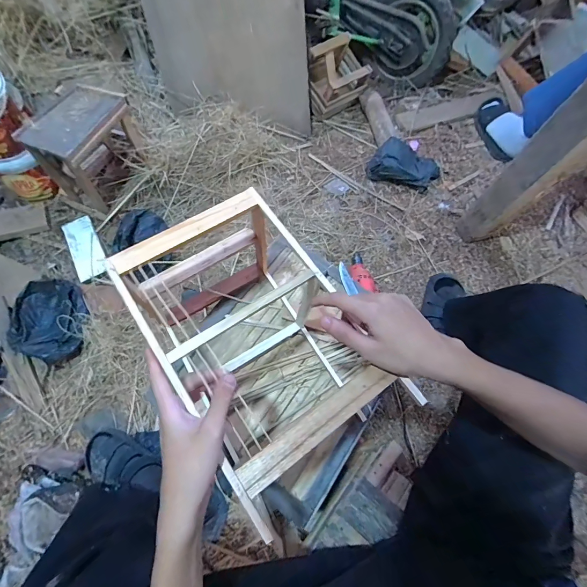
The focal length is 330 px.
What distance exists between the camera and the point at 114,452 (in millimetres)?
764

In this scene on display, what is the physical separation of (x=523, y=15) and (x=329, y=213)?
4.806 ft

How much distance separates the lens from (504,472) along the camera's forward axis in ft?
1.513

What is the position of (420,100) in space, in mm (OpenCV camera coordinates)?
(531, -803, 1375)

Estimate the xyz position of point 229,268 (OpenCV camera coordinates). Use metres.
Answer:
(-0.207, -0.083, 1.072)

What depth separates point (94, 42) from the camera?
50.58 inches

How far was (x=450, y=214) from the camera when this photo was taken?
3.631 ft

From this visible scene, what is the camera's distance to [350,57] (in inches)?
52.03

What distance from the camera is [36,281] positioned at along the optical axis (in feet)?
3.168

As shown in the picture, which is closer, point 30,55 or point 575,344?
point 575,344

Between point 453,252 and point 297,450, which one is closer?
point 297,450

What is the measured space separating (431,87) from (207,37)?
0.944m

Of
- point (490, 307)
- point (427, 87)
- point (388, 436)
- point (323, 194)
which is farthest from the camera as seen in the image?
point (427, 87)

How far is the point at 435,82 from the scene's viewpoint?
142.1cm

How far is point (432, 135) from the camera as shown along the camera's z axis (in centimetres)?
131.0

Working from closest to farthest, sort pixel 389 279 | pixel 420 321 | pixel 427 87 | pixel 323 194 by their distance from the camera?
pixel 420 321 < pixel 389 279 < pixel 323 194 < pixel 427 87

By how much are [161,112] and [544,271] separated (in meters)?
1.387

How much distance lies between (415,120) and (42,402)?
1.574m

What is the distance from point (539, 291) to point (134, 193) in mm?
1152

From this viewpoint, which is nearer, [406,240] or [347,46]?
[406,240]

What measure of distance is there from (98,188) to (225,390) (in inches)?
43.93

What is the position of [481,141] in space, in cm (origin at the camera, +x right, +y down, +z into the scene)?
(72.5, -58.6, 127.6)

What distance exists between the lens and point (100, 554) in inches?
15.23
